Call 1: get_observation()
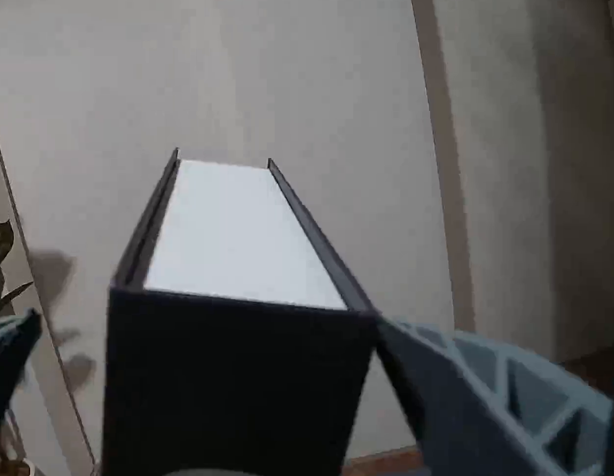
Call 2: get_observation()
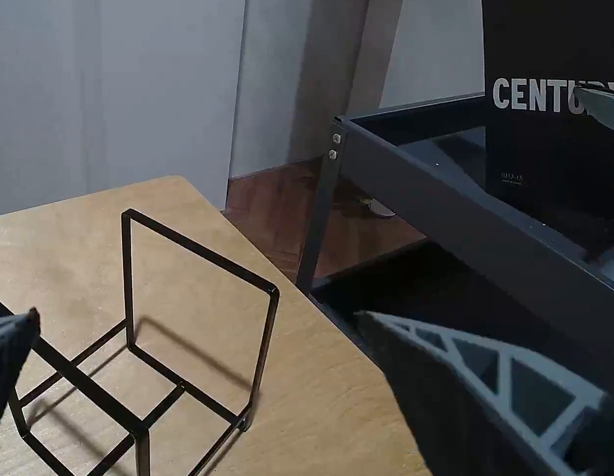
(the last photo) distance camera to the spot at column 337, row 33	2.0 m
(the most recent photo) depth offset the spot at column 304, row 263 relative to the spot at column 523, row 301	0.2 m
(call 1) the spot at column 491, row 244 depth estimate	1.7 m
